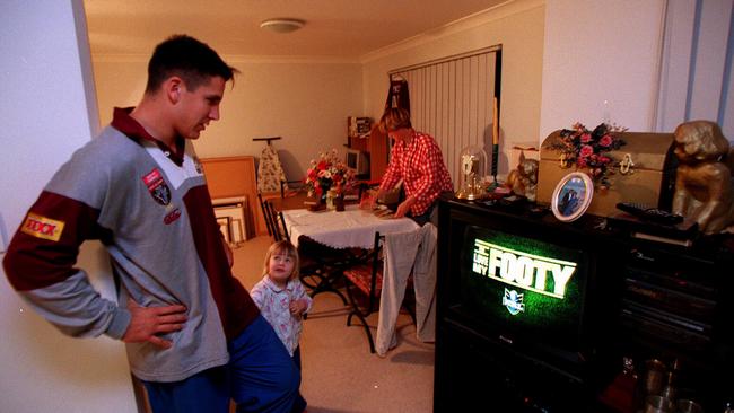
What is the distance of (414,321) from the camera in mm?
3270

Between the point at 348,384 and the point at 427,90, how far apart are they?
329cm

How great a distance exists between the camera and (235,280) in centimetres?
152

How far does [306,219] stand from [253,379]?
1.81 metres

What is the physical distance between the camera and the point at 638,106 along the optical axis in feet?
5.83

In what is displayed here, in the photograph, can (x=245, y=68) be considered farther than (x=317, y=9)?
Yes

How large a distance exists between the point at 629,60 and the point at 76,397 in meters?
2.51

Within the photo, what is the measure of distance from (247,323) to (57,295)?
24.6 inches

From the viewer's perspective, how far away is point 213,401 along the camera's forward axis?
1.29 meters

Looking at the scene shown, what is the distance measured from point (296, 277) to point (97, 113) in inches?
50.7

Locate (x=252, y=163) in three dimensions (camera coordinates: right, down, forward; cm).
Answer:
(-162, -61, 587)

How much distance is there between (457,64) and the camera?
4.08 meters

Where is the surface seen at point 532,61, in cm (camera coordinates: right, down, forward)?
(129, -113, 325)

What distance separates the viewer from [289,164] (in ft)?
20.8

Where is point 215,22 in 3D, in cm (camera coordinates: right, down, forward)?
(-132, -161, 362)

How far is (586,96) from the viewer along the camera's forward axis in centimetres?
195

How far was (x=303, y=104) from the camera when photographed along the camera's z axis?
6.31 metres

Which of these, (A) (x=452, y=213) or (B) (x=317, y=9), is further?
(B) (x=317, y=9)

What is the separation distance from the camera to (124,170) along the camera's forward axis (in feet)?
3.37

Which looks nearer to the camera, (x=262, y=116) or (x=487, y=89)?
(x=487, y=89)

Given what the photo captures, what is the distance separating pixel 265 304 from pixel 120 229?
3.81 feet

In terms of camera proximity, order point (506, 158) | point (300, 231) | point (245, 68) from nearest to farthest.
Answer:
point (300, 231) → point (506, 158) → point (245, 68)

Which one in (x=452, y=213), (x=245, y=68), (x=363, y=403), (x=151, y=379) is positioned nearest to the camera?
(x=151, y=379)
